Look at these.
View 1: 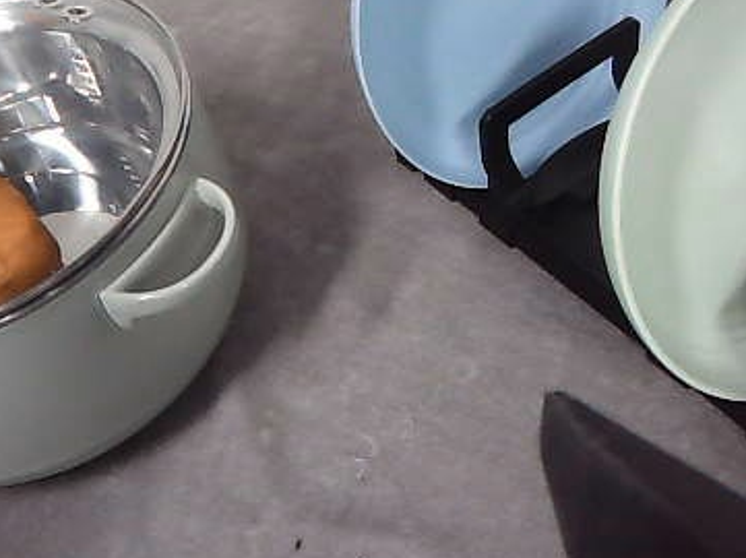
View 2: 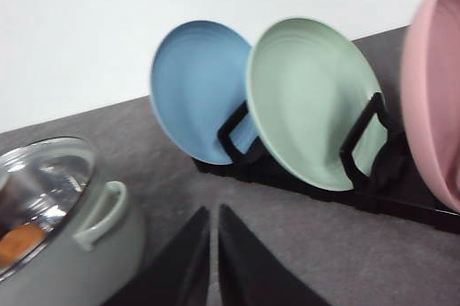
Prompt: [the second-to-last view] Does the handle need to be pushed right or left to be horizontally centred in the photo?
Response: right

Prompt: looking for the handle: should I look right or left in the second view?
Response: left

